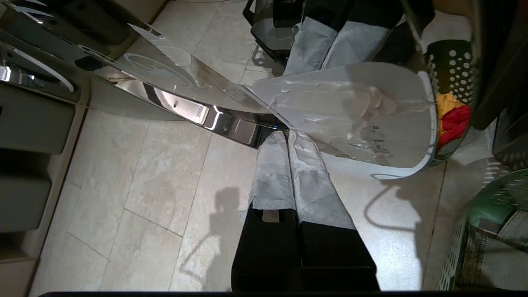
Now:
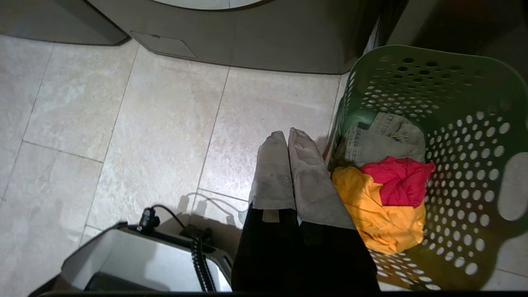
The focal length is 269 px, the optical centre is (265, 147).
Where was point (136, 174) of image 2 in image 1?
[211, 253]
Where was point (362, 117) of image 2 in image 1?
[487, 213]
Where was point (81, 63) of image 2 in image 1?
[168, 137]
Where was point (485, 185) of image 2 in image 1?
out of view
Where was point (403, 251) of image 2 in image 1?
out of view
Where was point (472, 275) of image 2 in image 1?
out of view
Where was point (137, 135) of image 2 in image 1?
[213, 212]
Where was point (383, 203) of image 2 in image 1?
out of view
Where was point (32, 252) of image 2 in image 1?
out of view
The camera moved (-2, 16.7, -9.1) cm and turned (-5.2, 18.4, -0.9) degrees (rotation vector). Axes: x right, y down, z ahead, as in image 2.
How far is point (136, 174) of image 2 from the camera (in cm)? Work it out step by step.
Same point in image 1: (211, 253)
Lens distortion: small
With the camera's turn undone = (211, 253) rotated by (5.2, -18.4, 0.9) degrees = (113, 235)
Disparity in y = 235 - 174 = 61 px
Pixels from centre = 235 - 147 = 88 px
Depth = (focal length · move down - pixels from centre · move ahead) / disparity = (269 · 16.7 - 88 · (-9.1)) / 61 = (4492.3 - (-800.8)) / 61 = 5293.1 / 61 = 86.8 cm
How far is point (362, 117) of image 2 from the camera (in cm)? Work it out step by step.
Same point in image 1: (487, 213)
Lens distortion: small
With the camera's turn undone = (487, 213) rotated by (5.2, -18.4, 0.9) degrees = (366, 181)
Disparity in y = 181 - 117 = 64 px
Pixels from centre = 181 - 147 = 34 px
Depth = (focal length · move down - pixels from centre · move ahead) / disparity = (269 · 16.7 - 34 · (-9.1)) / 64 = (4492.3 - (-309.4)) / 64 = 4801.7 / 64 = 75.0 cm
